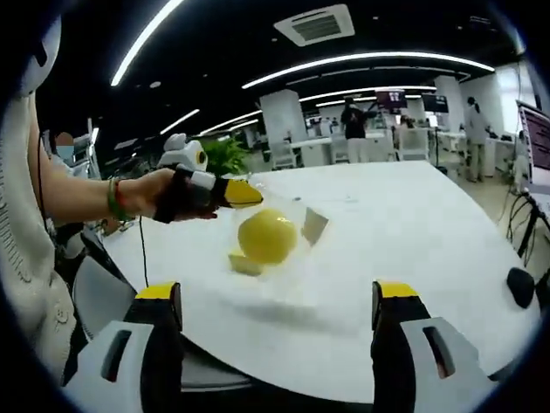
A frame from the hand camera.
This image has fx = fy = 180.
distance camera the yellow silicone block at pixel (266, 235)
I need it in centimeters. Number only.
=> 23.4
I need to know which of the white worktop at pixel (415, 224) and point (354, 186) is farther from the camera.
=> point (354, 186)
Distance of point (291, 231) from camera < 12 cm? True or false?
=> false
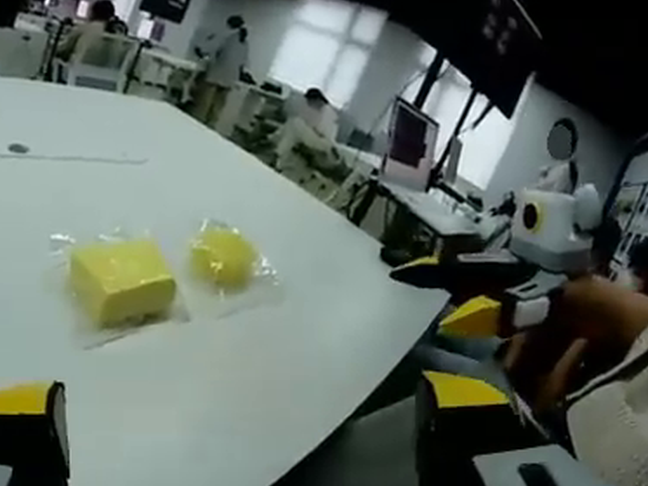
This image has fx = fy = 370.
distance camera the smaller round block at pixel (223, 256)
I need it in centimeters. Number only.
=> 42.8
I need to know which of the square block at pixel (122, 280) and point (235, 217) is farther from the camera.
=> point (235, 217)
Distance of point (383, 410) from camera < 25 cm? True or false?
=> false
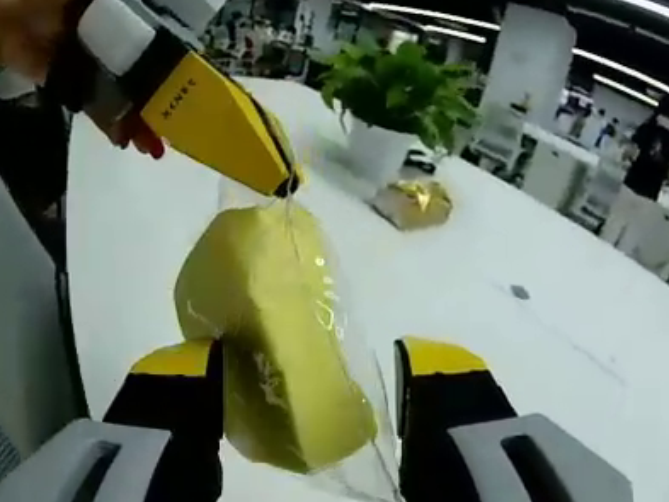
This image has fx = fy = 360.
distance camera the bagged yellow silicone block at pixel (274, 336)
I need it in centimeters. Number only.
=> 9.5
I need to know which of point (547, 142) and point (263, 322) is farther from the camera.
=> point (547, 142)
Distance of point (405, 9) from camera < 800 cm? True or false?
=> true
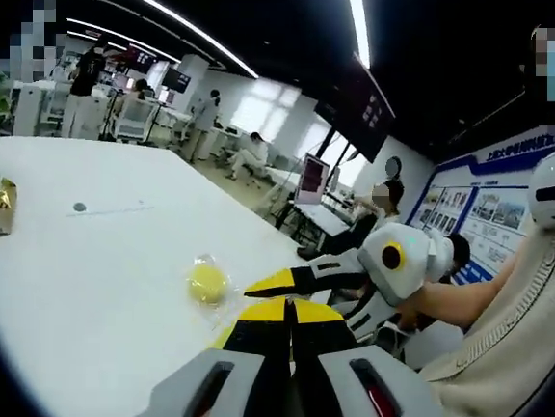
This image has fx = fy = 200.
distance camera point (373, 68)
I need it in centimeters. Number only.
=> 236.1
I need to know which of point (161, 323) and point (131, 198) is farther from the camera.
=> point (131, 198)
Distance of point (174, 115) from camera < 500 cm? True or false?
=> true
